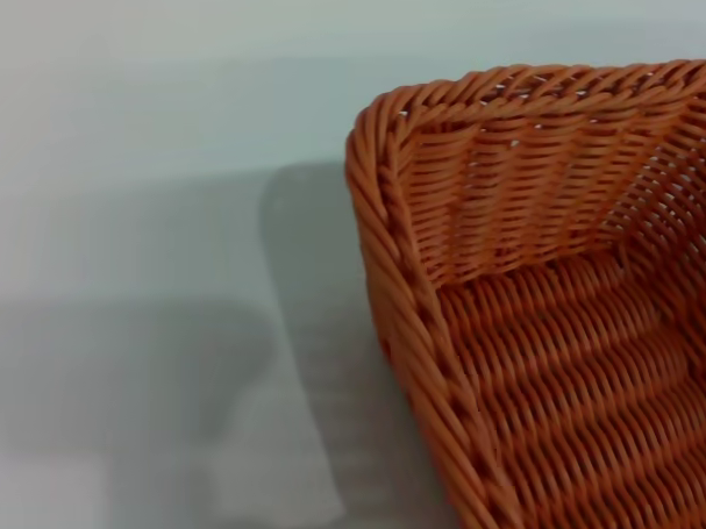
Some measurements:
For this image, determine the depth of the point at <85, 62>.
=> Depth: 0.352 m.
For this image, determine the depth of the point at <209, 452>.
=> Depth: 0.284 m.
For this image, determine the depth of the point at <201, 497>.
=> Depth: 0.277 m.
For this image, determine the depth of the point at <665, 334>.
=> Depth: 0.354 m.
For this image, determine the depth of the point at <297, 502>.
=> Depth: 0.286 m.
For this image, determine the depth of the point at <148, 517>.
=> Depth: 0.268 m.
